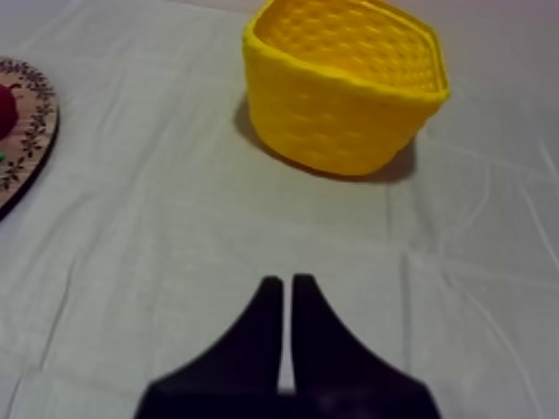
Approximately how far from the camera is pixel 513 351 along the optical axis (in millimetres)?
296

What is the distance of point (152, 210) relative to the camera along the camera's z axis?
12.85 inches

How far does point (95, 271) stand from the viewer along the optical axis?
11.09 inches

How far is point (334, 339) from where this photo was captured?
0.090m

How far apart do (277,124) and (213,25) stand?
0.915 ft

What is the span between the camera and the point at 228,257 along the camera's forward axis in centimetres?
31.1

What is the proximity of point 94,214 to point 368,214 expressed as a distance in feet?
0.739

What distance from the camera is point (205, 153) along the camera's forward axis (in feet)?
1.246

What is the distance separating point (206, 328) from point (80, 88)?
0.297 metres

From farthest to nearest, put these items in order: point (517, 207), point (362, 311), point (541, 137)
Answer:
point (541, 137) > point (517, 207) > point (362, 311)

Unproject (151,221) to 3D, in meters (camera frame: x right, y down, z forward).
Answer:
(-0.097, 0.009, 0.320)

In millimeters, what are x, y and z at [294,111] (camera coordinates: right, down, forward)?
(11, -77, 336)

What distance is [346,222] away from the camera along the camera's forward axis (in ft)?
1.164

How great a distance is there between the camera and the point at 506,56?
0.563 m

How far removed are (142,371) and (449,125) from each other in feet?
1.418

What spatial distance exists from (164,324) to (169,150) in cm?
16.5

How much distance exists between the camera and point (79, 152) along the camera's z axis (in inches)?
13.88

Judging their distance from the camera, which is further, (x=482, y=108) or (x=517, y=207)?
(x=482, y=108)

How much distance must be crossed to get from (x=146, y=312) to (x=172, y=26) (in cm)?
41.2

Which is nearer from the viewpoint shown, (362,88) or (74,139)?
(362,88)

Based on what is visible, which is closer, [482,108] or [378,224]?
[378,224]

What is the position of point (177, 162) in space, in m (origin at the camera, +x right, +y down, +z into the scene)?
(-0.087, -0.041, 0.366)

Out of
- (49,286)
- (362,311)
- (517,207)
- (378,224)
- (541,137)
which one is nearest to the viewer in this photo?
(49,286)
